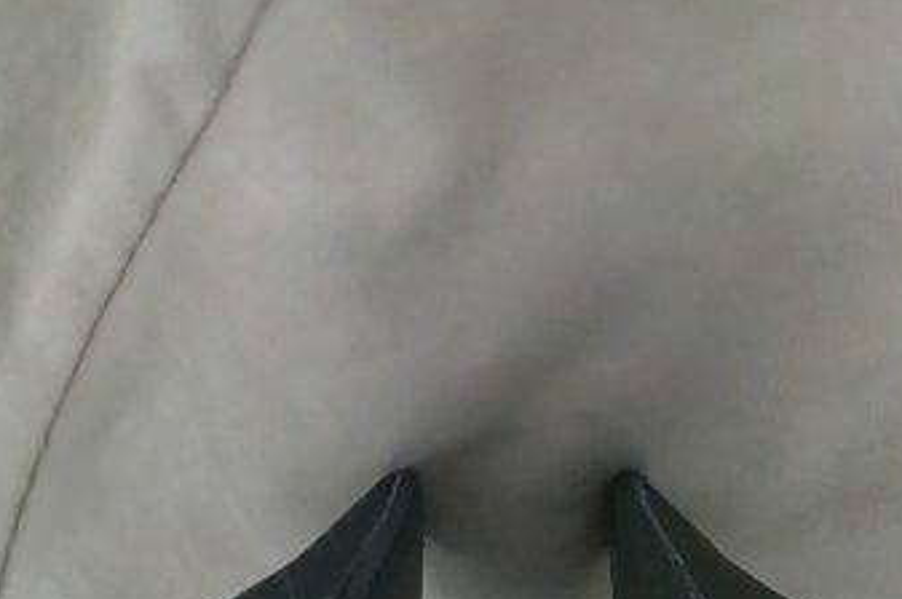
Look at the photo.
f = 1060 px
(1) Please check if the fingers are aligned to the cloth at pixel <212, 118> within 2.8 centimeters.
(a) No
(b) Yes
Solution: a
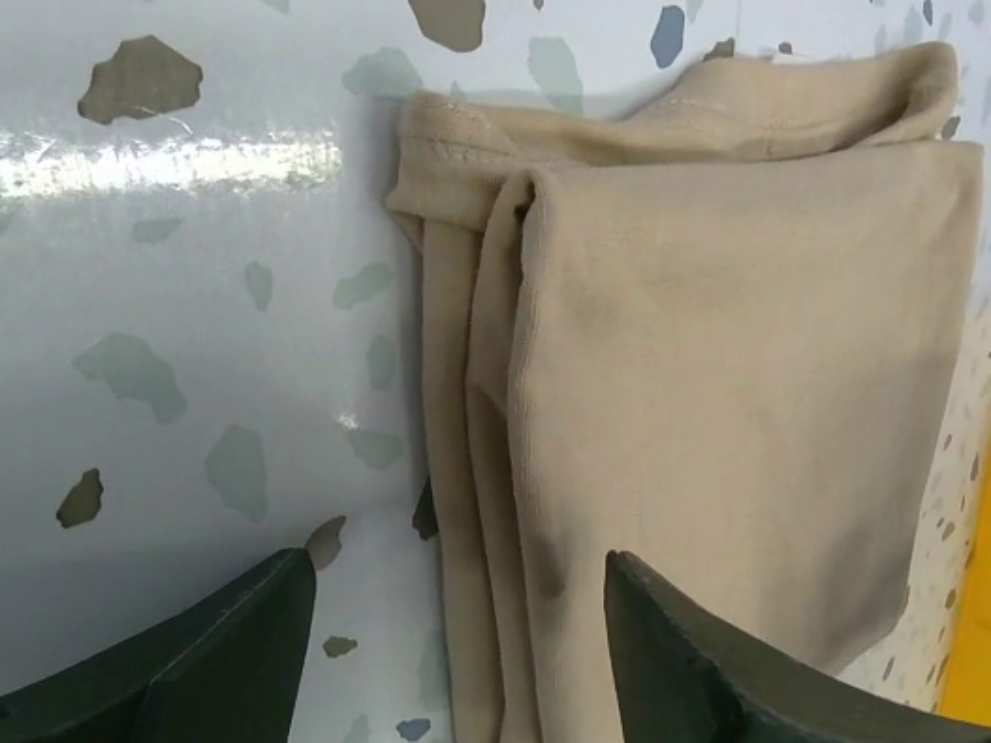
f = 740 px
(2) Please check if the fingers are aligned to the cloth at pixel <691, 326> within 3 centimeters.
(a) Yes
(b) No
Solution: b
